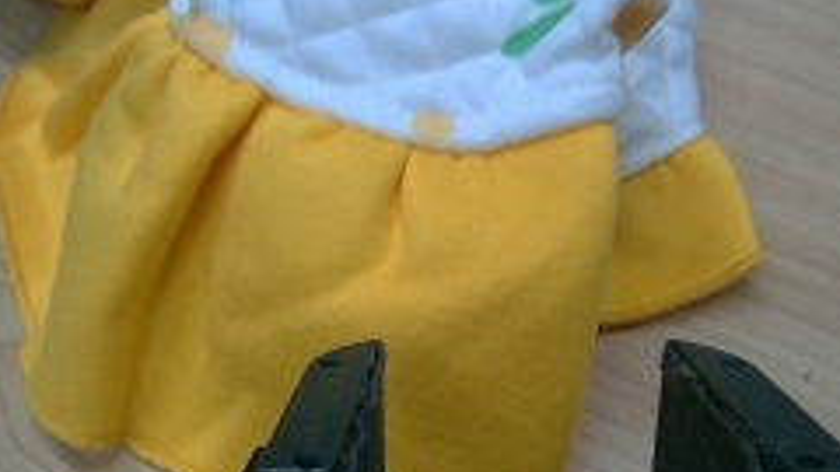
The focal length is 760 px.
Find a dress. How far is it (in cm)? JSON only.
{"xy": [337, 138], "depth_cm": 14.2}
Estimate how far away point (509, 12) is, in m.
0.142
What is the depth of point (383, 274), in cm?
12.1
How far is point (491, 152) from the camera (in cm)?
13.8
